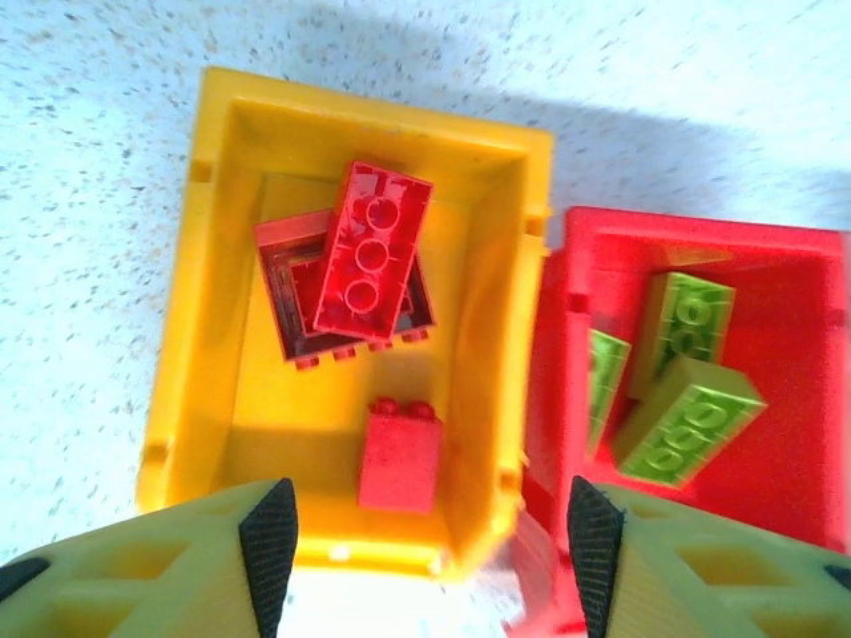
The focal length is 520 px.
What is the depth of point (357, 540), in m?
0.200
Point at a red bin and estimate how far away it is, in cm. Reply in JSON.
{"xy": [798, 254], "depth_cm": 20.1}
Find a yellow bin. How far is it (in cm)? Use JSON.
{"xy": [220, 334], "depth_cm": 19.0}
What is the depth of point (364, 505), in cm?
21.1
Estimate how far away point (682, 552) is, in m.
0.066
